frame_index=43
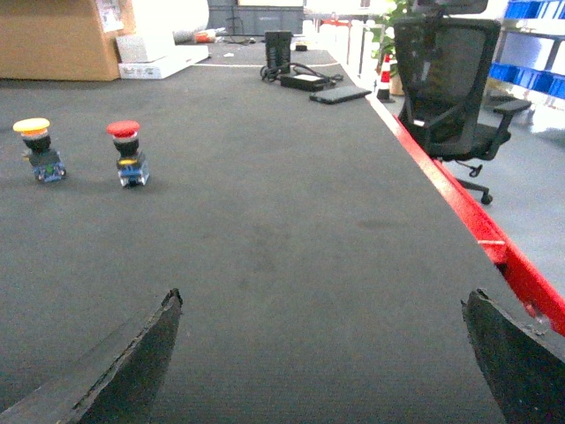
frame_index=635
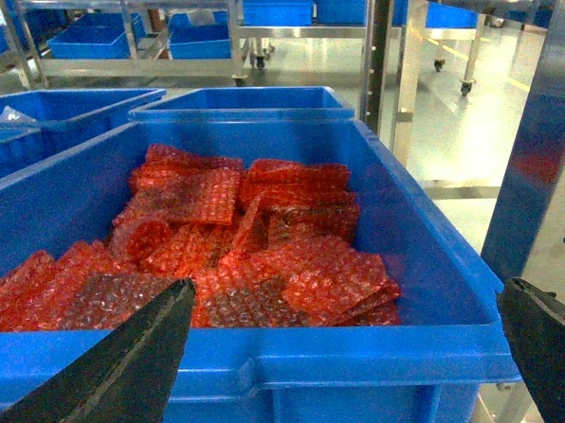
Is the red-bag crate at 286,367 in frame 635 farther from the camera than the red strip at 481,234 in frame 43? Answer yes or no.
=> no
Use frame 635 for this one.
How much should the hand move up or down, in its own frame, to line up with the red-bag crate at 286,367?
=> down: 5.2 centimeters
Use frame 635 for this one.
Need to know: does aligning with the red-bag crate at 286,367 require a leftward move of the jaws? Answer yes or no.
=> yes
